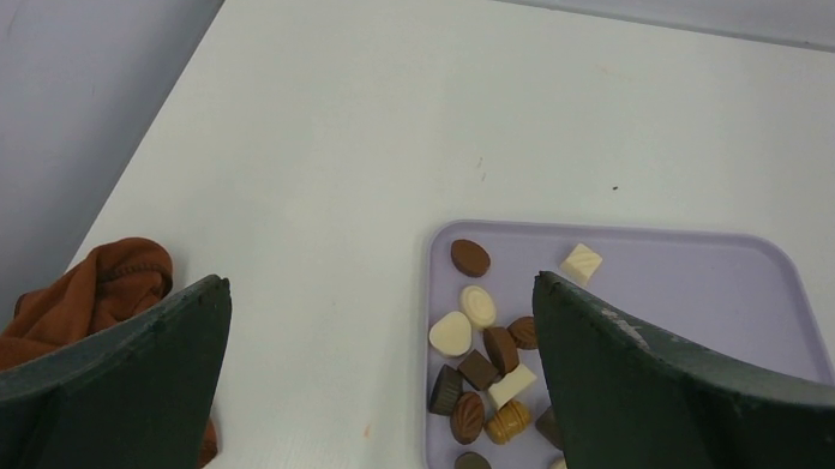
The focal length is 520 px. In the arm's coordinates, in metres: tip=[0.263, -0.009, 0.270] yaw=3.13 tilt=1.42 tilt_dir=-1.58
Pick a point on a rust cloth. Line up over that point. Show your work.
Rust cloth: pixel (119, 282)
Going straight down, the gripper lands at: (387, 431)
Error right in the picture ≈ -0.194 m
Error up in the picture ≈ 0.095 m
Picture right, in the arm's axes = (cos(yaw), sin(yaw)) = (cos(3.13), sin(3.13)) = (-1.000, 0.012)
Picture up, in the arm's axes = (-sin(yaw), cos(yaw)) = (-0.012, -1.000)
Move = error right × picture right + error up × picture up = -0.194 × (-1.000, 0.012) + 0.095 × (-0.012, -1.000) = (0.193, -0.097) m
Target = tip + move = (0.263, -0.009) + (0.193, -0.097) = (0.456, -0.106) m
Distance to move = √(0.193² + (-0.097)²) = 0.216 m
Lined up before the move (within 0.02 m)? 0.216 ≥ 0.02, so no
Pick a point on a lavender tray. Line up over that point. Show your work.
Lavender tray: pixel (709, 283)
Going straight down, the gripper lands at: (387, 431)
Error right in the picture ≈ 0.271 m
Error up in the picture ≈ 0.113 m
Picture right, in the arm's axes = (cos(yaw), sin(yaw)) = (cos(3.13), sin(3.13)) = (-1.000, 0.012)
Picture up, in the arm's axes = (-sin(yaw), cos(yaw)) = (-0.012, -1.000)
Move = error right × picture right + error up × picture up = 0.271 × (-1.000, 0.012) + 0.113 × (-0.012, -1.000) = (-0.272, -0.110) m
Target = tip + move = (0.263, -0.009) + (-0.272, -0.110) = (-0.009, -0.119) m
Distance to move = √((-0.272)² + (-0.110)²) = 0.293 m
Lined up before the move (within 0.02 m)? 0.293 ≥ 0.02, so no
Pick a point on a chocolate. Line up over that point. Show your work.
Chocolate: pixel (469, 258)
Going straight down, the gripper lands at: (387, 431)
Error right in the picture ≈ 0.068 m
Error up in the picture ≈ 0.130 m
Picture right, in the arm's axes = (cos(yaw), sin(yaw)) = (cos(3.13), sin(3.13)) = (-1.000, 0.012)
Picture up, in the arm's axes = (-sin(yaw), cos(yaw)) = (-0.012, -1.000)
Move = error right × picture right + error up × picture up = 0.068 × (-1.000, 0.012) + 0.130 × (-0.012, -1.000) = (-0.070, -0.129) m
Target = tip + move = (0.263, -0.009) + (-0.070, -0.129) = (0.193, -0.138) m
Distance to move = √((-0.070)² + (-0.129)²) = 0.147 m
Lined up before the move (within 0.02 m)? 0.147 ≥ 0.02, so no
